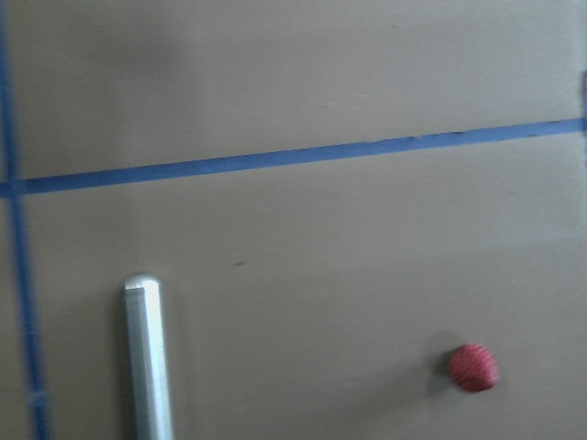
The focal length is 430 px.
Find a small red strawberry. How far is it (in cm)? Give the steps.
Location: (473, 368)
Edges: (452, 379), (493, 358)
Size in the image = √((493 − 452)² + (379 − 358)²) = 46 px
Real size ≈ 3.0 cm
Depth = focal length × real size ÷ size in the image = 430 × 3.0 ÷ 46 = 28.0 cm
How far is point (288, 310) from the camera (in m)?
0.29
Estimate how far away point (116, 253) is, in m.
0.28
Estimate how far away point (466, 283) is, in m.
0.30
